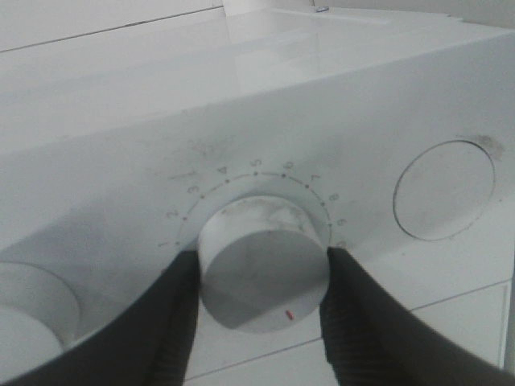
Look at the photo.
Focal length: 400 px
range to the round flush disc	130 mm.
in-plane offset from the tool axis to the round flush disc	60 mm to the right, then 22 mm up.
